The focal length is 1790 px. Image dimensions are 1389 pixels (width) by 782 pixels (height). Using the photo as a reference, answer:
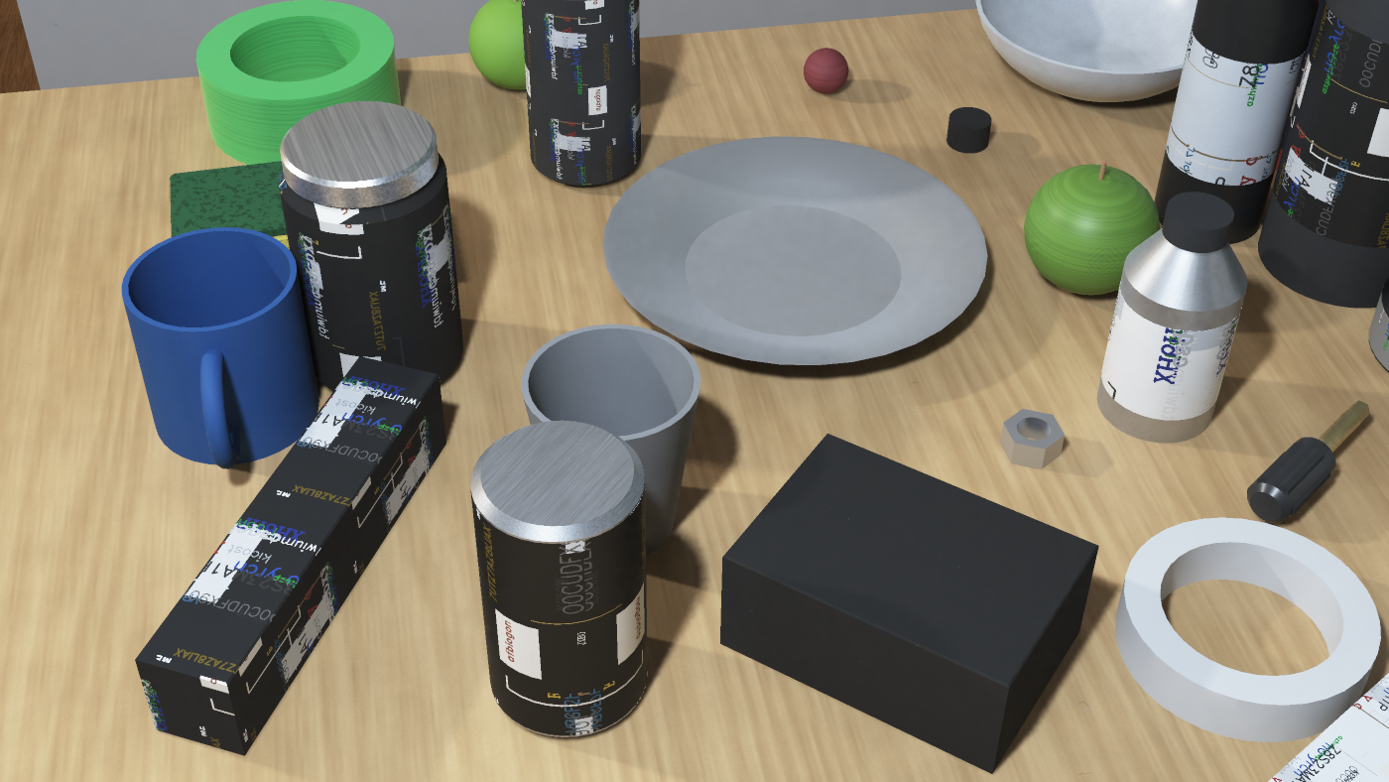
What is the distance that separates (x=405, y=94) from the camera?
1107 mm

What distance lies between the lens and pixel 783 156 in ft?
3.376

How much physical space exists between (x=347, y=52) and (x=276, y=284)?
0.268 meters

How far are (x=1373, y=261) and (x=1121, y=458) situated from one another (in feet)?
0.630

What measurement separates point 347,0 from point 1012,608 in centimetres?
86.8

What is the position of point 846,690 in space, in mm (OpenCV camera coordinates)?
(63, 124, 743)

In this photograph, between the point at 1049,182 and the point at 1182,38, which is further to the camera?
the point at 1182,38

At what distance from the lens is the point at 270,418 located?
0.848 metres

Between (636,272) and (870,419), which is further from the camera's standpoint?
(636,272)

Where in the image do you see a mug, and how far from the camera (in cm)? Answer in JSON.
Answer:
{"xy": [226, 359], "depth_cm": 81.5}

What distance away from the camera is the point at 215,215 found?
3.108ft

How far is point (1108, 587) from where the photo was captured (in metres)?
0.801

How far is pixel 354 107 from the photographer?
2.789 feet

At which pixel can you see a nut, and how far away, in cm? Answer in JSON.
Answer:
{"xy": [1036, 430], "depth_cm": 87.1}

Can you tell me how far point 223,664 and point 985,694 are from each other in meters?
0.299

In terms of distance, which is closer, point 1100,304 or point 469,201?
point 1100,304

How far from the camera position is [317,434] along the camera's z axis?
0.805 meters

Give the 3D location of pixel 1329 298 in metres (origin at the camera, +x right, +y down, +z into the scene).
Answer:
(0.339, -0.049, 0.955)

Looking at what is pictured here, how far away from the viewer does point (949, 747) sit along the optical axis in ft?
2.386
